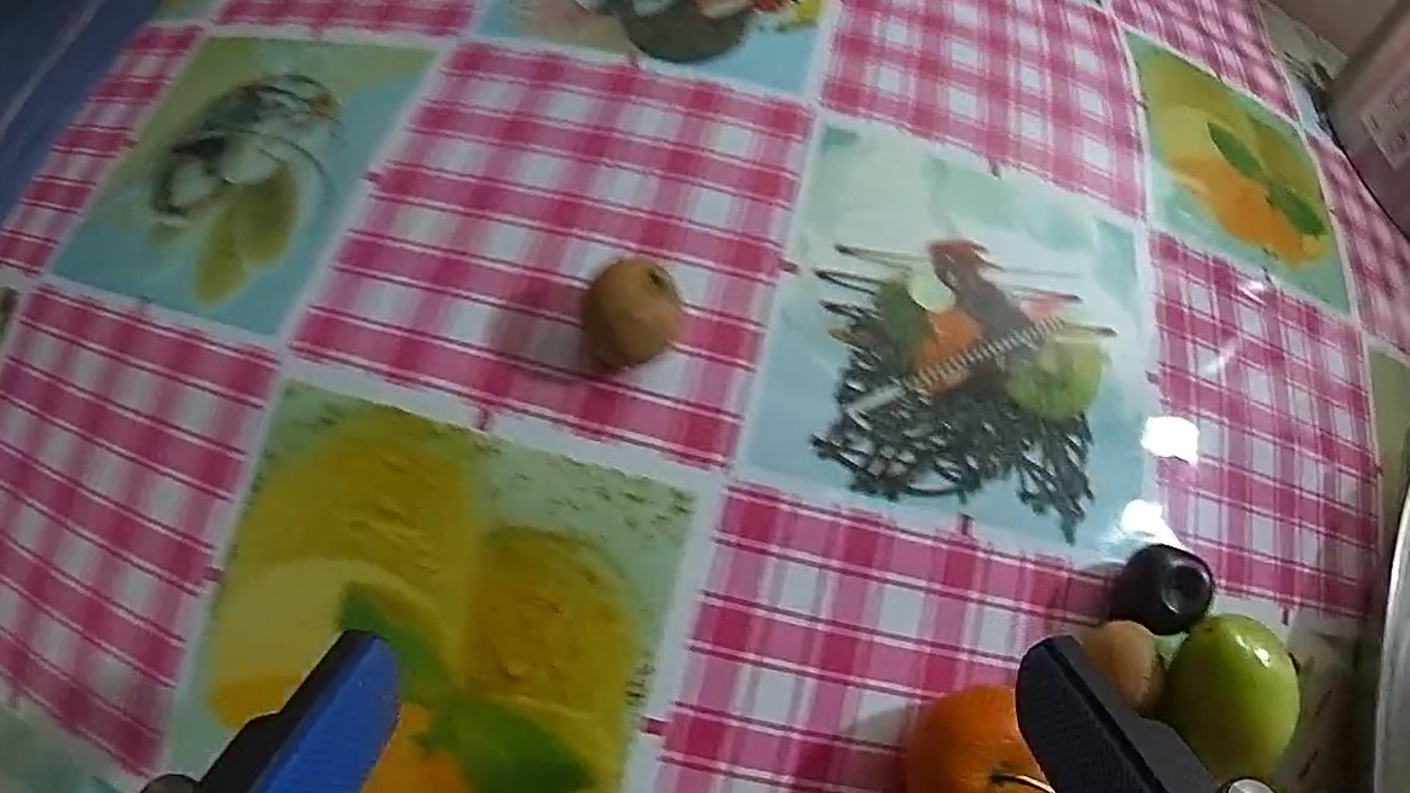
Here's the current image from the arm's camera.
- To widen the gap between the orange at (968, 753) and the small brown fruit at (631, 306) by moving only the orange at (968, 753), should it be shoved right or left in the image?
= right
- When shrinking the frame from the right edge only, which survives the crop longest, the small brown fruit at (631, 306) or the orange at (968, 753)?
= the small brown fruit
